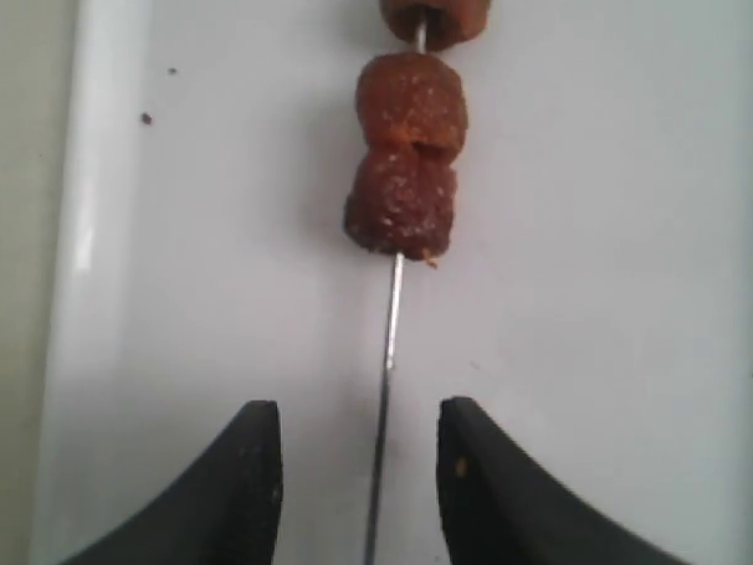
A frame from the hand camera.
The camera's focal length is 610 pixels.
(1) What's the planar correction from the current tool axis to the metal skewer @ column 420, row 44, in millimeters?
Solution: Move 15 millimeters to the right and 74 millimeters up.
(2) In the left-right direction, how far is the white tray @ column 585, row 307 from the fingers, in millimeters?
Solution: About 48 millimeters to the right, I think.
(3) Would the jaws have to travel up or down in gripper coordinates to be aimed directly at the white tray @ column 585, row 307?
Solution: In the gripper's frame, pointing straight at the white tray @ column 585, row 307 requires the gripper to move up.
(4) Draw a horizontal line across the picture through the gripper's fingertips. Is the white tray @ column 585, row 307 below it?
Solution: No.
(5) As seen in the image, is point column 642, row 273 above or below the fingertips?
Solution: In the image, point column 642, row 273 is above the fingertips.
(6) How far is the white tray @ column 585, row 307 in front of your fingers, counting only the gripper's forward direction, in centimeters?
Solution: 1.8 centimeters forward.
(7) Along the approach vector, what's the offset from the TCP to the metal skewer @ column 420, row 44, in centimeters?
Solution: I'd say 5.1 centimeters.
